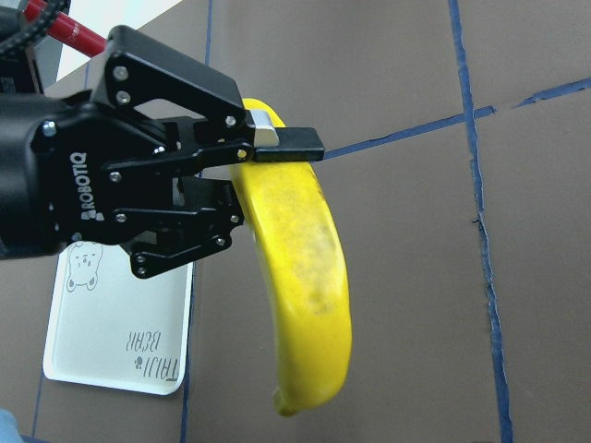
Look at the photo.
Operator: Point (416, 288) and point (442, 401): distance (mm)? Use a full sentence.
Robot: In the real scene, point (416, 288) and point (442, 401) are separated by 106mm, point to point.
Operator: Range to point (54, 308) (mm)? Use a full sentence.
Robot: Measured from the camera, point (54, 308) is 818mm away.
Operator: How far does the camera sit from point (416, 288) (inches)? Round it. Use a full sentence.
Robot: From where the picture was taken, point (416, 288) is about 17in away.
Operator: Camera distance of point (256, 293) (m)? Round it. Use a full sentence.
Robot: From the lens, point (256, 293) is about 0.55m away.
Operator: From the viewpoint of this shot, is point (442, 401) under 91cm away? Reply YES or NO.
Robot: YES
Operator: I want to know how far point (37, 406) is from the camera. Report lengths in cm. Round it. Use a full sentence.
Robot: Along the camera's viewing axis, point (37, 406) is 79cm out.
